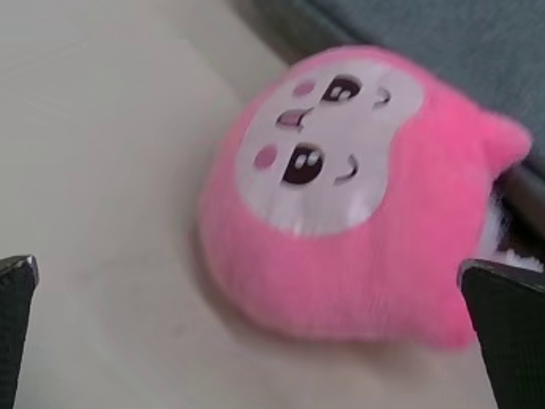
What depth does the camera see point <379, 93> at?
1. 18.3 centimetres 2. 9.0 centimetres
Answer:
1
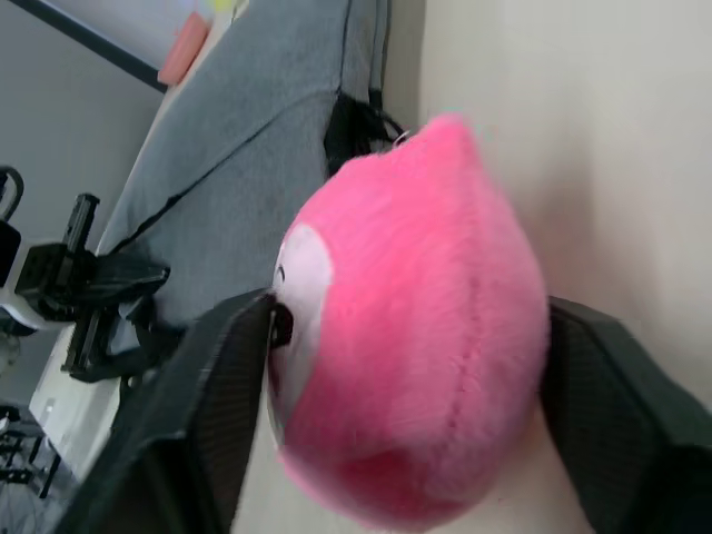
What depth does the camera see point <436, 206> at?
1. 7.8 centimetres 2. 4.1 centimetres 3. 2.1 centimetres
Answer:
1
